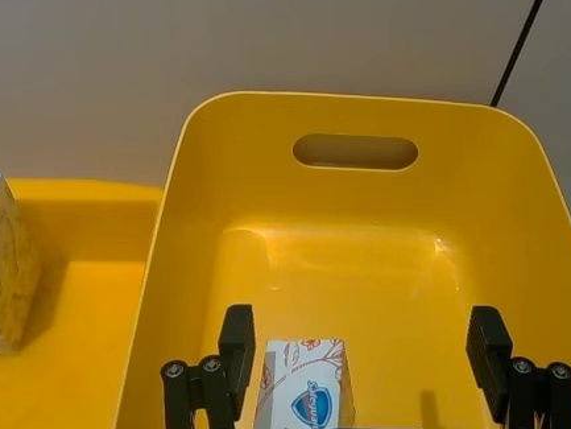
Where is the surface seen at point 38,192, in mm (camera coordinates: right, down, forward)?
(-143, -13, 313)

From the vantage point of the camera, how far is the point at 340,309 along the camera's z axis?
1.151 ft

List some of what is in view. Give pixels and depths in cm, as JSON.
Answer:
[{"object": "carton", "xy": [303, 397], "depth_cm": 21.2}, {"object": "yellow bin", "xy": [526, 234], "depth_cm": 29.3}]

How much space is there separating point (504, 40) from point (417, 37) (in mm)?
48

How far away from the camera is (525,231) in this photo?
0.295 meters

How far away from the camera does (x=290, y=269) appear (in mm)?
367

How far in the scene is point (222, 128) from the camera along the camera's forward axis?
312mm

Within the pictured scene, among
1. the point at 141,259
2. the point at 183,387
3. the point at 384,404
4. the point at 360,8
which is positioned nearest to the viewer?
the point at 183,387

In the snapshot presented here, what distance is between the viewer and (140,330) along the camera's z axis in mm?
219

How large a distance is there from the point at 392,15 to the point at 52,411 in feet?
0.950

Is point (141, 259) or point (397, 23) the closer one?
point (397, 23)

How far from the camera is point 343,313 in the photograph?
34.9cm

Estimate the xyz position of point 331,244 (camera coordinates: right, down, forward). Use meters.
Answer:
(0.034, 0.022, 0.379)

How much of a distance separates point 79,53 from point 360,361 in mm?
244

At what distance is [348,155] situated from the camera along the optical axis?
1.133 feet

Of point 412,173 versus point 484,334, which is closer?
point 484,334

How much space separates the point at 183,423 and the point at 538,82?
0.872 ft

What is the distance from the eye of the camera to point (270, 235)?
1.250 feet
